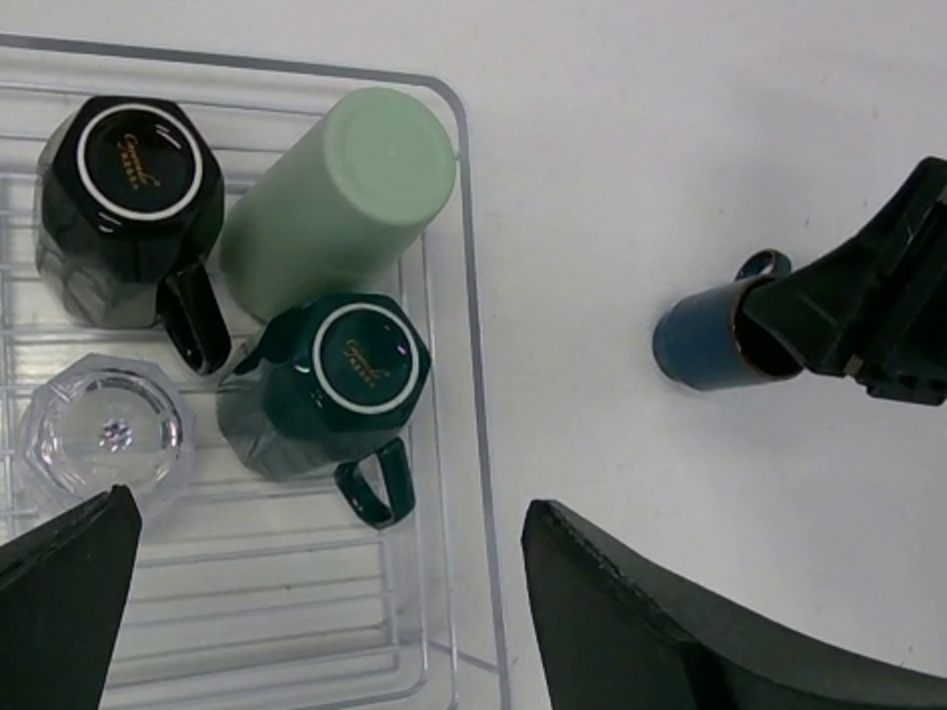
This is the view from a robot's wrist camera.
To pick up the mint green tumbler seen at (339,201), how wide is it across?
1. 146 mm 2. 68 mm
2. 68 mm
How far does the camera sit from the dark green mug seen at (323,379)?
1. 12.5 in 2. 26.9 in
1. 12.5 in
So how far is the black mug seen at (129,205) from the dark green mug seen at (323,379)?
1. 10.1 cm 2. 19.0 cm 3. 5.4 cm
1. 10.1 cm
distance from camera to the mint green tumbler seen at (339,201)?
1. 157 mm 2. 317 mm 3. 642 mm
2. 317 mm
